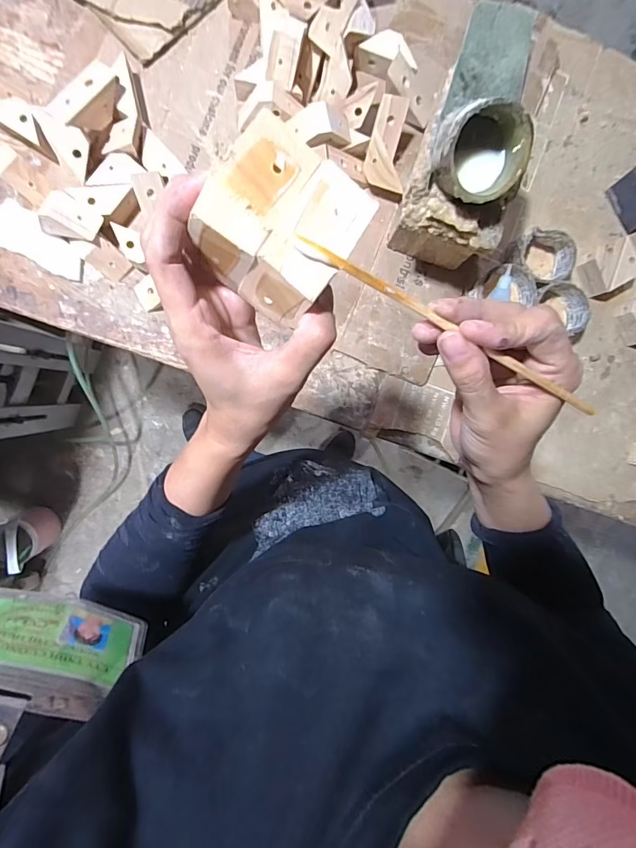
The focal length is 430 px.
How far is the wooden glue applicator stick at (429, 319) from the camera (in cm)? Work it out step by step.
Opposite edges: (294, 240), (593, 410)
True size ≈ 18.0 cm
Size in pixels = √((593 − 294)² + (410 − 240)²) = 344 px
Depth = focal length × true size / size in pixels = 430 × 18.0 / 344 = 22.5 cm
